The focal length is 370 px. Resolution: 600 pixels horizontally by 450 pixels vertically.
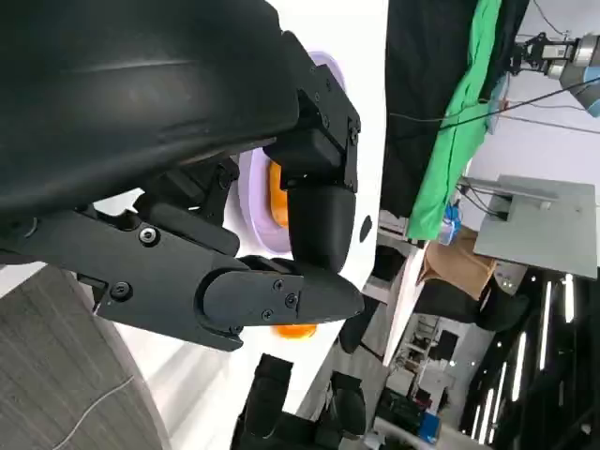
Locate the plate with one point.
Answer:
(251, 201)

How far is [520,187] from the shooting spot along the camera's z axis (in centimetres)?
143.2

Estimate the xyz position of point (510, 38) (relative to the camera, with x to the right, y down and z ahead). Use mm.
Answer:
(590, -541, 1048)

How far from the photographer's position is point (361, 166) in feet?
2.031

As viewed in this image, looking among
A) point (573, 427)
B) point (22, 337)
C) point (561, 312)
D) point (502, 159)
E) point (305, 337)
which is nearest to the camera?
point (305, 337)

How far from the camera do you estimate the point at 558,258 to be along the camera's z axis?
1161 mm

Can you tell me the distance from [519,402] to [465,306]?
148.48 inches

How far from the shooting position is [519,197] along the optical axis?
4.636 ft

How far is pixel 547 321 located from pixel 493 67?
4.546 meters

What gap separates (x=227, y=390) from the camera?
424mm

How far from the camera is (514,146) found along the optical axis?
199.3 cm

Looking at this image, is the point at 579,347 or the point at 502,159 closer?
the point at 502,159

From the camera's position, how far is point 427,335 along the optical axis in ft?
16.005

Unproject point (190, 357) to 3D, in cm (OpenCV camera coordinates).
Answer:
(-10.5, 12.2, 34.0)

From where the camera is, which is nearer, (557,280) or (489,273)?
(489,273)

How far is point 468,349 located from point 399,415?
129.3 centimetres

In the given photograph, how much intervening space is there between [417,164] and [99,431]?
133.1 centimetres

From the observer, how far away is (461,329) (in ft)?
16.297
